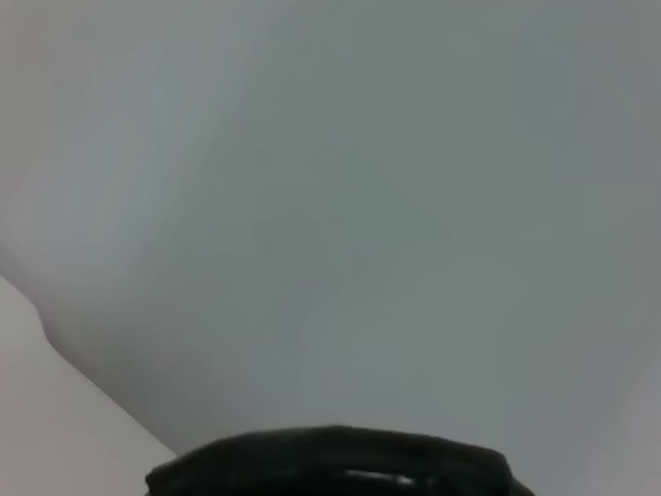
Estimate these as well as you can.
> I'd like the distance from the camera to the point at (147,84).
581 mm
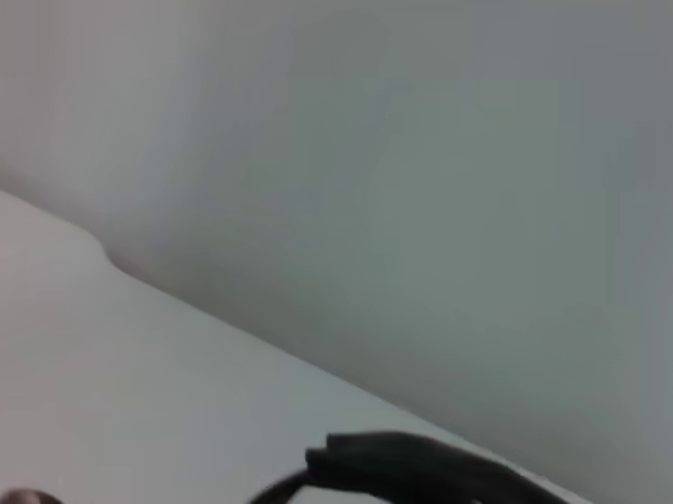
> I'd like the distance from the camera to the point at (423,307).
540 mm
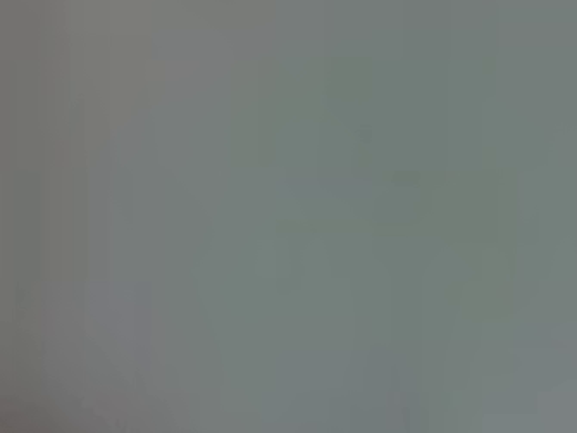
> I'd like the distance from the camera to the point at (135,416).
521 mm
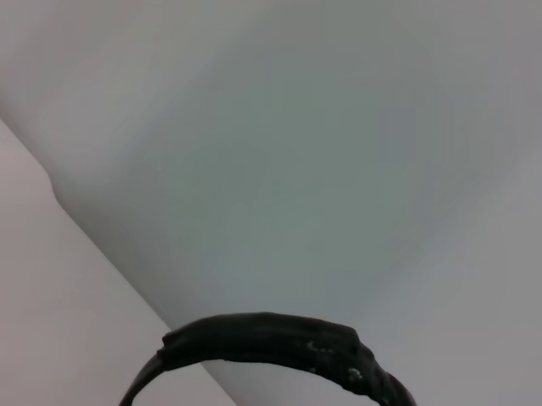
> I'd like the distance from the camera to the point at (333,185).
478 mm
